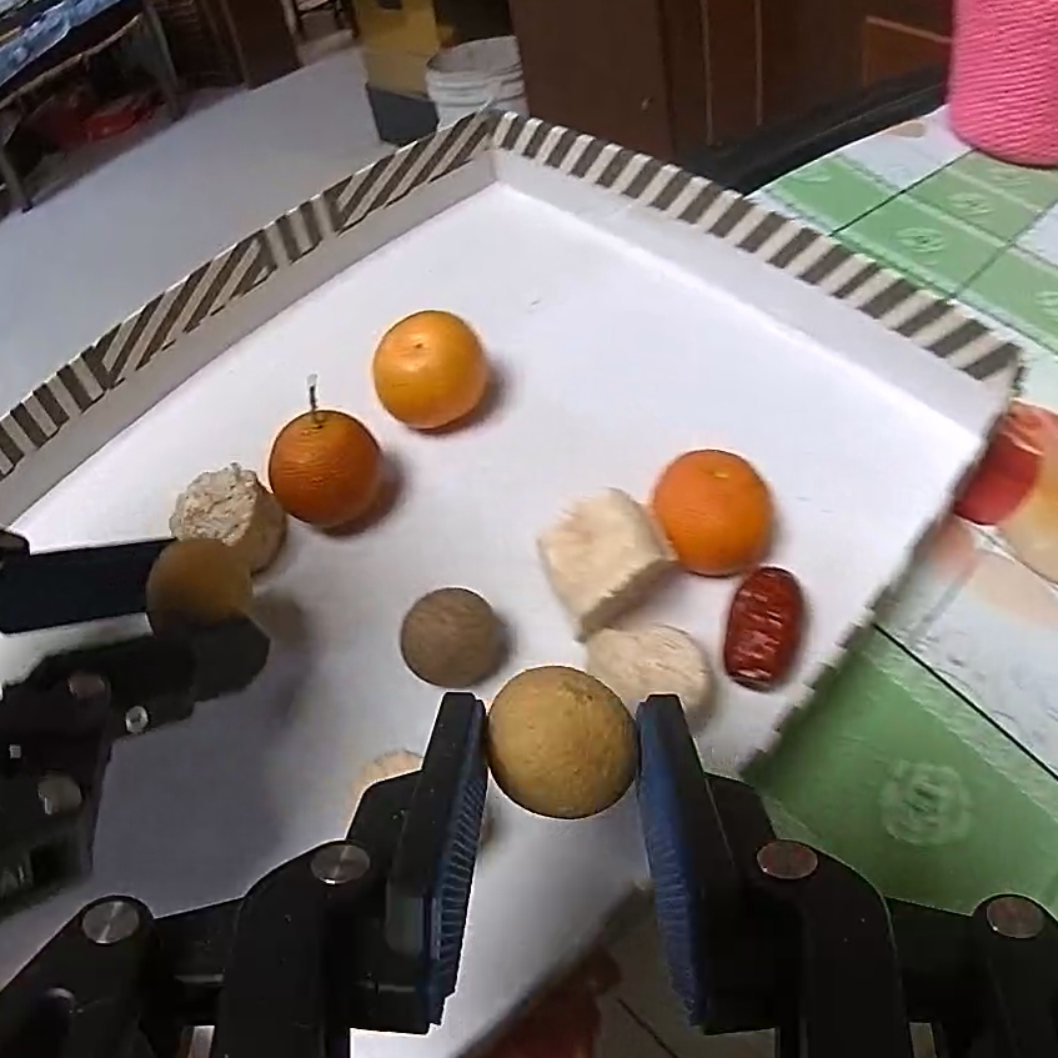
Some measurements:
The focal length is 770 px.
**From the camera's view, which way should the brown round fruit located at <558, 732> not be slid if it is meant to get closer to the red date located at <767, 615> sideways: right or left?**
left

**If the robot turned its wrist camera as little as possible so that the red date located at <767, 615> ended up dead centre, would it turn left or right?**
right

